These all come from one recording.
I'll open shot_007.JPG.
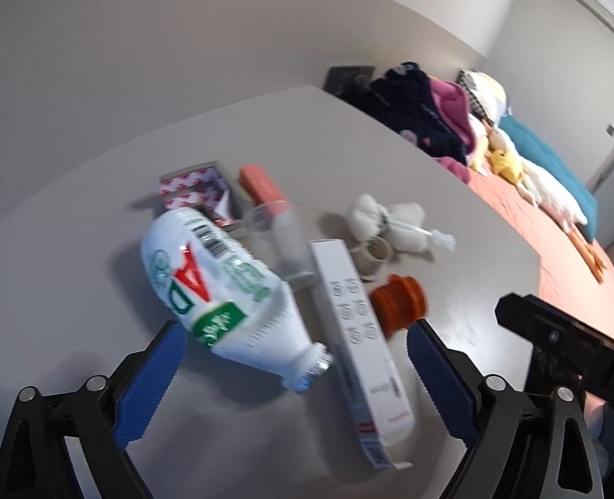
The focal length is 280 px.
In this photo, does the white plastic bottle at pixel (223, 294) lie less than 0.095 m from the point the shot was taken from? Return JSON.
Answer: {"result": false}
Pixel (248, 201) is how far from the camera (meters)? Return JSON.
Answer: {"result_m": 0.210}
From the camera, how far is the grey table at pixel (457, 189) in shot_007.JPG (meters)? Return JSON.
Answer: {"result_m": 0.364}
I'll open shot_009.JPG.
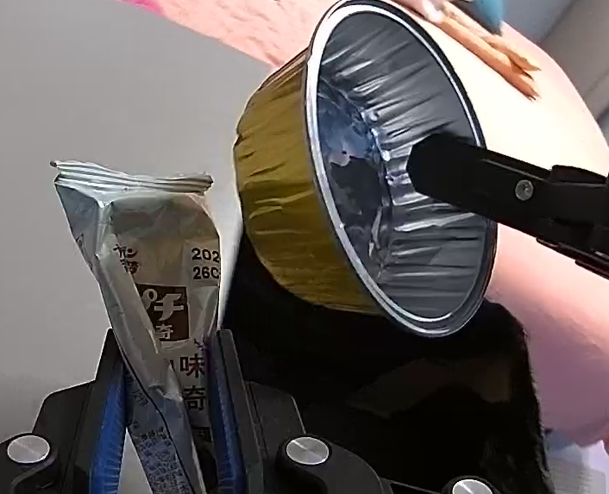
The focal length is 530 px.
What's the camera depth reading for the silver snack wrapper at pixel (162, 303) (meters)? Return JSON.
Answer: {"result_m": 0.103}
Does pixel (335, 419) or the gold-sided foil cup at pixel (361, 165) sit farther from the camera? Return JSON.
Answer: {"result": "pixel (335, 419)"}
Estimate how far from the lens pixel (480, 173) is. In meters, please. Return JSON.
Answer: {"result_m": 0.142}
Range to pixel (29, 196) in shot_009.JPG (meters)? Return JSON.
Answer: {"result_m": 0.206}
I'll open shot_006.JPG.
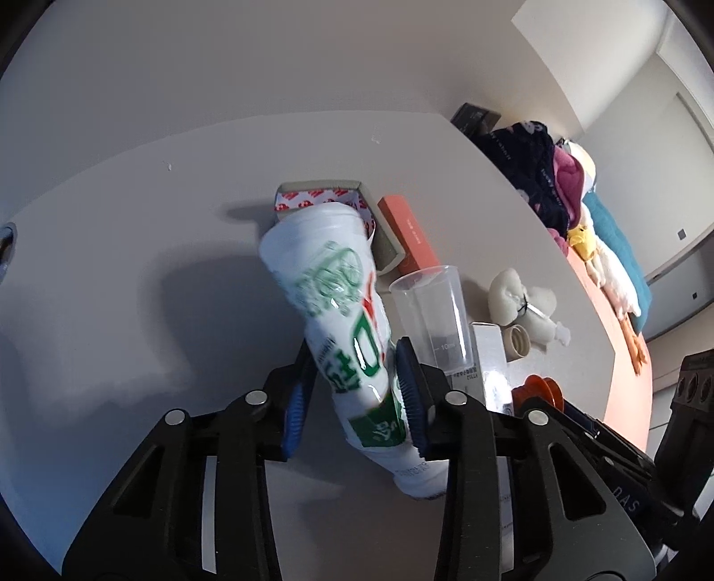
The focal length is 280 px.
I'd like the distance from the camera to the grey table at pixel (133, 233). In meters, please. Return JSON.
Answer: {"result_m": 0.123}
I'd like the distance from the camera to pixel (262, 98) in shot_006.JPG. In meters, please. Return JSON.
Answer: {"result_m": 0.193}
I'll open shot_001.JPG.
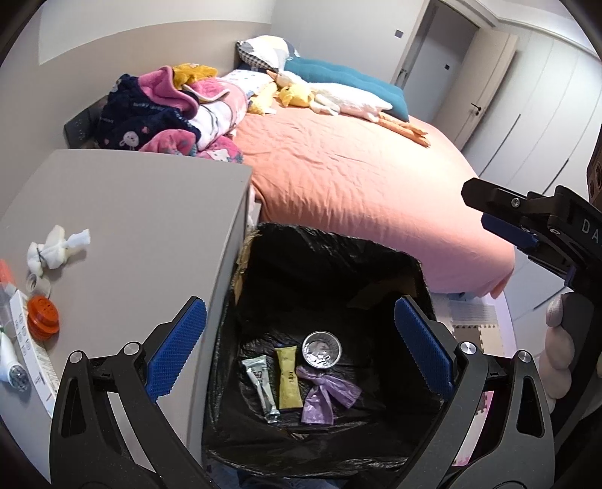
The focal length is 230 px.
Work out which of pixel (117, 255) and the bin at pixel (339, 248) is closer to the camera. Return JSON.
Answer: {"result": "pixel (117, 255)"}
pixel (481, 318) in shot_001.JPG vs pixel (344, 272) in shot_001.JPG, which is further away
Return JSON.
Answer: {"result": "pixel (481, 318) in shot_001.JPG"}
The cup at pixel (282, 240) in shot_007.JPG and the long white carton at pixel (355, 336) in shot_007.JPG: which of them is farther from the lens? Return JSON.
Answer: {"result": "cup"}
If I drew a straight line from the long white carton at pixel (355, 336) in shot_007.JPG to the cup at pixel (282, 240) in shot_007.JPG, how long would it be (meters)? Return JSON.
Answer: {"result_m": 0.089}
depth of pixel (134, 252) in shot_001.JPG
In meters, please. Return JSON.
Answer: {"result_m": 0.201}
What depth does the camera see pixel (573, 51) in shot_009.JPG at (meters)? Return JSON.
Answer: {"result_m": 2.774}
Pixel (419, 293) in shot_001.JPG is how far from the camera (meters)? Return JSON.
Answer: {"result_m": 0.374}
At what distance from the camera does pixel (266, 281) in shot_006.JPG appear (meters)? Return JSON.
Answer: {"result_m": 0.146}
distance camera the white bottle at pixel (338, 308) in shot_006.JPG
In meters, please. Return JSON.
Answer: {"result_m": 0.082}
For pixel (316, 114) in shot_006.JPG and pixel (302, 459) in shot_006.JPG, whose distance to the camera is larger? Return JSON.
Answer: {"result": "pixel (316, 114) in shot_006.JPG"}
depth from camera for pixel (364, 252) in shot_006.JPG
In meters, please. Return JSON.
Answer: {"result_m": 0.092}
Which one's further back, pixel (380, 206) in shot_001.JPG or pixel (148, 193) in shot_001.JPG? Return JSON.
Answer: {"result": "pixel (380, 206) in shot_001.JPG"}
